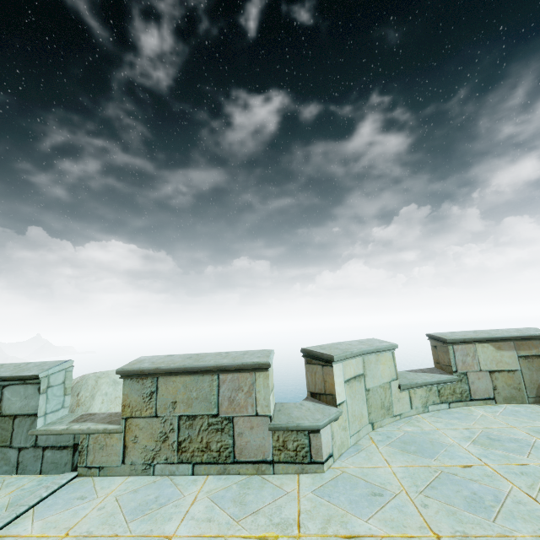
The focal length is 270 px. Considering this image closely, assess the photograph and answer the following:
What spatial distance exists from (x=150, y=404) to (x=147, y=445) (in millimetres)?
550

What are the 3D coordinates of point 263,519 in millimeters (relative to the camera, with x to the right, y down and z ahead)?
(-66, 2585, 2799)

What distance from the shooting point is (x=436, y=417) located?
5.32 m

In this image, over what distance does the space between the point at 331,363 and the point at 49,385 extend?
4.55m

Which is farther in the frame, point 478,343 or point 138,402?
point 478,343

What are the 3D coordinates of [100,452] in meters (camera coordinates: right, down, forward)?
(-2.46, 2.66, 3.93)

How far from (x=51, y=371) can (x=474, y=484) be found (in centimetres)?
614

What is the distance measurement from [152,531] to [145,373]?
1837mm

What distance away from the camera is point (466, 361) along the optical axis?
6012 millimetres

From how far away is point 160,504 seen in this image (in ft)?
10.3

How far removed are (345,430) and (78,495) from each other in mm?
3739

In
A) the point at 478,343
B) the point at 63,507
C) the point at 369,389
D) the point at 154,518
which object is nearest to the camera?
the point at 154,518

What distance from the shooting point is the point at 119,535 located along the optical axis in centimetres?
270

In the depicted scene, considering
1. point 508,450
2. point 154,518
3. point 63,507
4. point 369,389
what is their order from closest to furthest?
point 154,518 → point 63,507 → point 508,450 → point 369,389

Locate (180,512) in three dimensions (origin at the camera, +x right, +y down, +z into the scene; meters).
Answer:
(-0.98, 2.68, 2.98)

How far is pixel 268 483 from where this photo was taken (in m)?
3.42

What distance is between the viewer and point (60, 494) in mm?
3492

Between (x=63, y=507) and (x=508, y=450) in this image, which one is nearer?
(x=63, y=507)

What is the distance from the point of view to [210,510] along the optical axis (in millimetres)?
2996

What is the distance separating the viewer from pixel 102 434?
3979 mm

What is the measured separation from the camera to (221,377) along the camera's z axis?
3949 millimetres

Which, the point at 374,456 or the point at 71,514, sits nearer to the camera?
the point at 71,514

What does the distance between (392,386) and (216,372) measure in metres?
3.64
